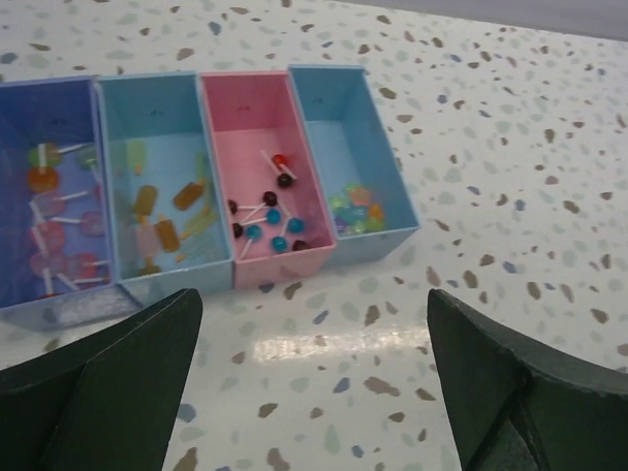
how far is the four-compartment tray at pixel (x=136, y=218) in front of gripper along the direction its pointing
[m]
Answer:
About 0.153 m
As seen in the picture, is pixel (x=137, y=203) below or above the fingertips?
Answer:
Above
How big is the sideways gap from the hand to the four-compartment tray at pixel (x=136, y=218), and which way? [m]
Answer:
Left 0.157 m
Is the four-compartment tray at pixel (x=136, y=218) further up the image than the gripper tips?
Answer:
Yes
